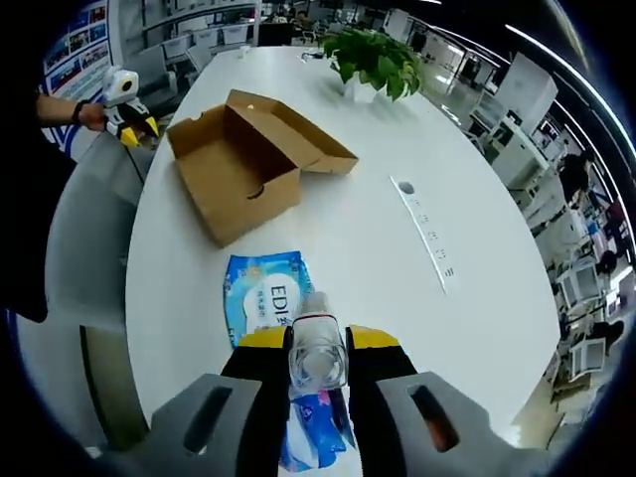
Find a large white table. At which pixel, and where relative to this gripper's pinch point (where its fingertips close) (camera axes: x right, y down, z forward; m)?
(397, 248), offset (0.134, -0.030, 0.238)

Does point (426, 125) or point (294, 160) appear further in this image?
point (426, 125)

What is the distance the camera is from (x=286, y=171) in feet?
1.09

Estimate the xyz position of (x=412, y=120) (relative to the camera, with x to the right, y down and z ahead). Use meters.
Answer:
(0.367, -0.448, 0.674)

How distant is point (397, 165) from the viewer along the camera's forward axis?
49.1 cm

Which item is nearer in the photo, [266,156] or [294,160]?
[294,160]

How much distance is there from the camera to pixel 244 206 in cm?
27.6

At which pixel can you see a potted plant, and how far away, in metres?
(373, 62), 0.463 metres

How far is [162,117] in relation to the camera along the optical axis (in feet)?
5.24

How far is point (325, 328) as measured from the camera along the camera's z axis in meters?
0.10

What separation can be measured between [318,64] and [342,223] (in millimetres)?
1119

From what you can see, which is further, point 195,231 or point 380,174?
point 380,174

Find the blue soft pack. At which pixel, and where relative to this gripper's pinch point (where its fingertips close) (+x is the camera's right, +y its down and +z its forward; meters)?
[263,303], offset (-0.081, 0.031, 0.120)

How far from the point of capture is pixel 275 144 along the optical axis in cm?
33.0

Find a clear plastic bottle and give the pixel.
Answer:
(317,348)

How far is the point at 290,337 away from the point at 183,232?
31.4 cm

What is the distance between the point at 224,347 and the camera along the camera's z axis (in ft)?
0.79

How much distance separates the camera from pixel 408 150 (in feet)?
1.78

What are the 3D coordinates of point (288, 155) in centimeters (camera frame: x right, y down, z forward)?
(-4.9, -12.9, 31.9)

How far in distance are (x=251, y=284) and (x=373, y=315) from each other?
0.19m

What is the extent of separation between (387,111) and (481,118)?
268.3 centimetres
